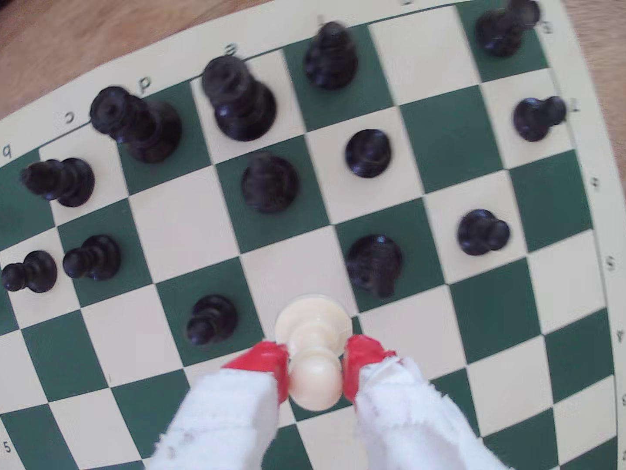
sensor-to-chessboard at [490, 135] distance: 20.5 cm
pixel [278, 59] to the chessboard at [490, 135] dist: 9.1 cm
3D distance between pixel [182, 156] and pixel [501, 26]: 13.7 cm
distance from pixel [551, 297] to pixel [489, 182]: 5.8 cm
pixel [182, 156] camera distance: 20.6 cm
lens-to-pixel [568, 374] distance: 21.3 cm
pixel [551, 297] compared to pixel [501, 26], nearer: Pixel [501, 26]
